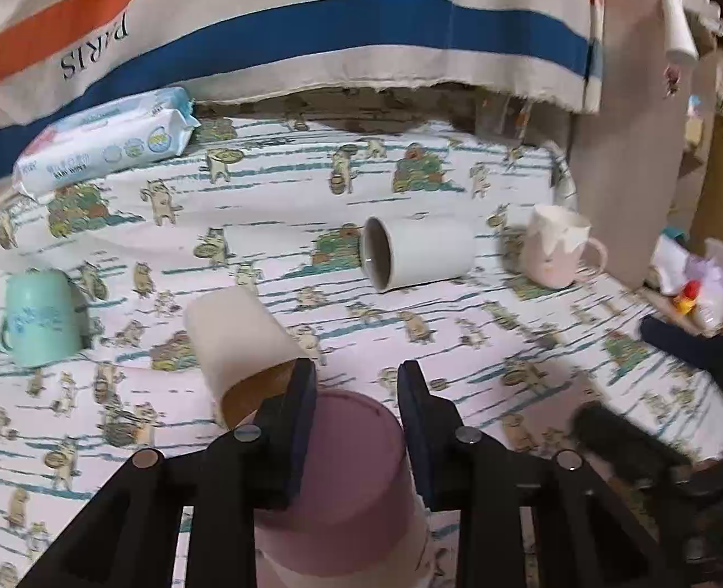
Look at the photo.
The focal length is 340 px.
Question: How far would I have to move to get from the point at (628, 210) to the point at (358, 401) in a straight line, in centimeters?
Answer: That's roughly 52.1 centimetres.

Question: What is the depth value of the point at (465, 362), in centimeters?
Answer: Roughly 29.0 centimetres.

Question: What's the camera depth reading for the point at (535, 338), in centimeters?
Answer: Depth: 31.8 centimetres.

Question: What is the depth value of the point at (367, 176), in centimeters?
Answer: The camera is 37.2 centimetres from the point at (367, 176).

Question: At what distance from the camera does the point at (443, 231) appear, in centimeters?
Answer: Depth: 35.5 centimetres.

Question: Say whether the point at (358, 401) is located less than 20 centimetres from the camera that shot this. Yes or no?
Answer: Yes

Question: For this image, determine the depth of the point at (565, 288). In centimeters, please.
Answer: Close to 40.5 centimetres.

Question: Find the depth of the point at (628, 210). In centimeters, please.
Answer: Roughly 39.4 centimetres from the viewpoint.

